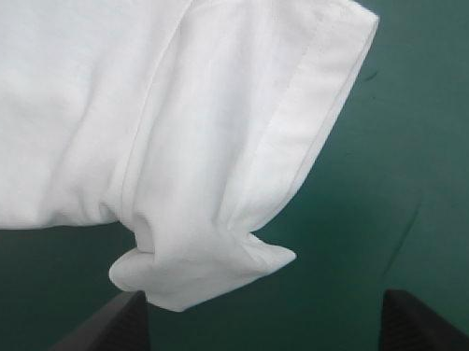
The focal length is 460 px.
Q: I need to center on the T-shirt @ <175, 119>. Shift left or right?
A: Left
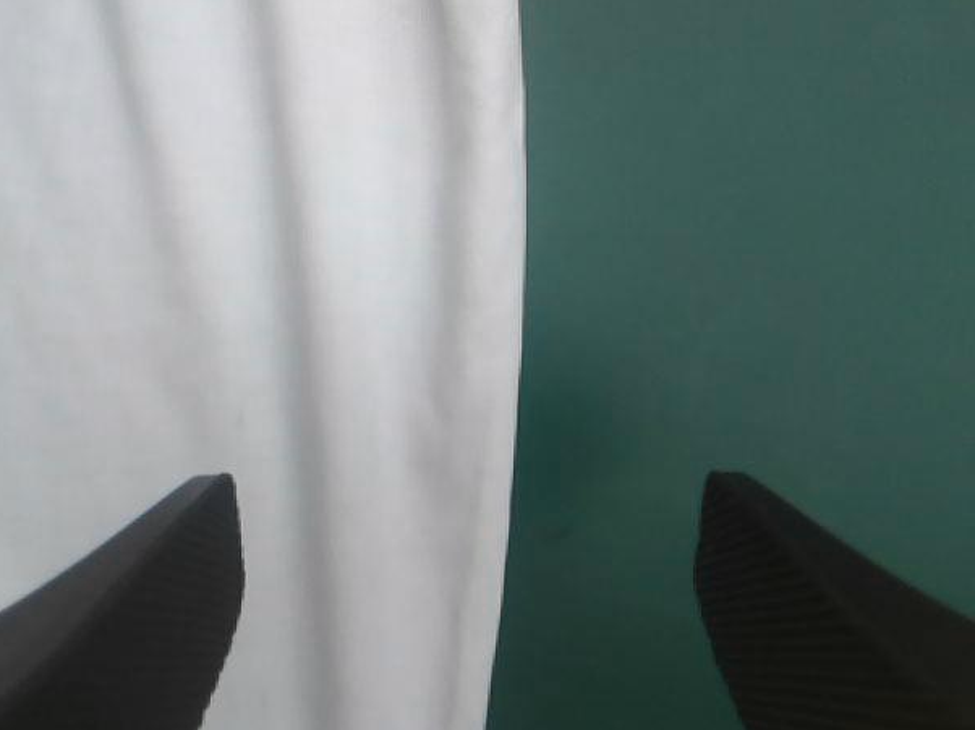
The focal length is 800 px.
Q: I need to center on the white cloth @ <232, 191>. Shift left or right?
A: Left
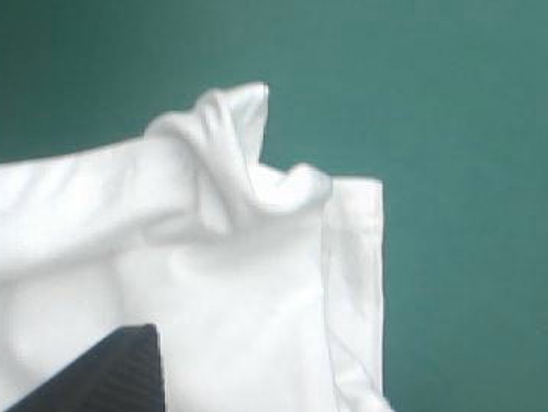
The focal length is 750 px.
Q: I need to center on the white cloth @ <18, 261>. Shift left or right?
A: Left
